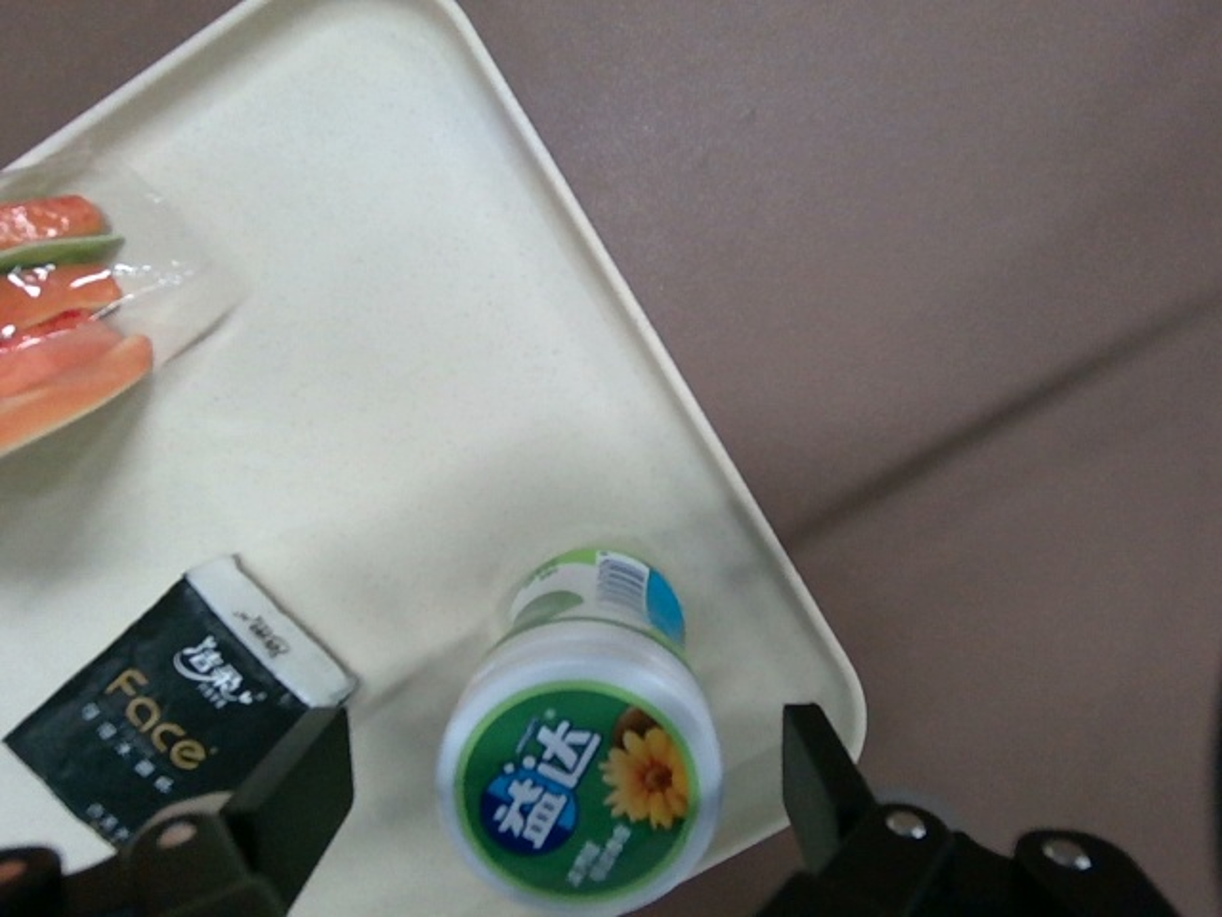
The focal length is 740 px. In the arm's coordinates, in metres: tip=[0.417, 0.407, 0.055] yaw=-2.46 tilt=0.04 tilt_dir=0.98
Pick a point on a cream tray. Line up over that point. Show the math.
Cream tray: pixel (422, 383)
Going straight down, the gripper lands at: (573, 712)
Gap right in the image ~ -0.047 m
Gap up in the image ~ 0.068 m
Image right, in the arm's axes = (cos(yaw), sin(yaw)) = (cos(-2.46), sin(-2.46)) = (-0.777, -0.630)
Image up, in the arm's axes = (-sin(yaw), cos(yaw)) = (0.630, -0.777)
Move = gap right * image right + gap up * image up = -0.047 * (-0.777, -0.630) + 0.068 * (0.630, -0.777) = (0.079, -0.023) m
Goal = tip + move = (0.417, 0.407) + (0.079, -0.023) = (0.496, 0.384) m
Distance to move = sqrt(0.079**2 + (-0.023)**2) = 0.082 m
Lined up before the move (within 0.02 m)? 0.082 >= 0.02, so no
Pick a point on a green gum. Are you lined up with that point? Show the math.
Green gum: pixel (579, 767)
Going straight down, the gripper lands at: (573, 712)
Gap right in the image ~ 0.004 m
Gap up in the image ~ 0.000 m
Image right, in the arm's axes = (cos(yaw), sin(yaw)) = (cos(-2.46), sin(-2.46)) = (-0.777, -0.630)
Image up, in the arm's axes = (-sin(yaw), cos(yaw)) = (0.630, -0.777)
Move = gap right * image right + gap up * image up = 0.004 * (-0.777, -0.630) + 0.000 * (0.630, -0.777) = (-0.003, -0.003) m
Goal = tip + move = (0.417, 0.407) + (-0.003, -0.003) = (0.414, 0.404) m
Distance to move = sqrt((-0.003)**2 + (-0.003)**2) = 0.004 m
Lined up (within 0.02 m)? 0.004 < 0.02, so yes
